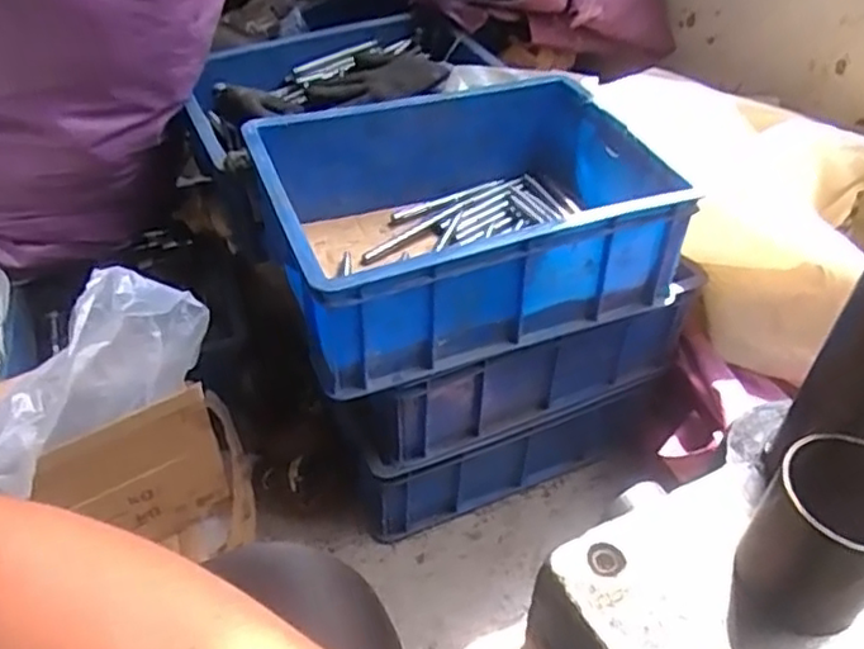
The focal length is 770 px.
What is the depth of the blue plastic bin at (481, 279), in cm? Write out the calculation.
Endpoints: (296, 302), (690, 184)
Real size ≈ 44.0 cm
Size in the image = √((690 − 296)² + (302 − 184)²) = 411 px
Depth = focal length × real size / size in the image = 770 × 44.0 / 411 = 82.4 cm
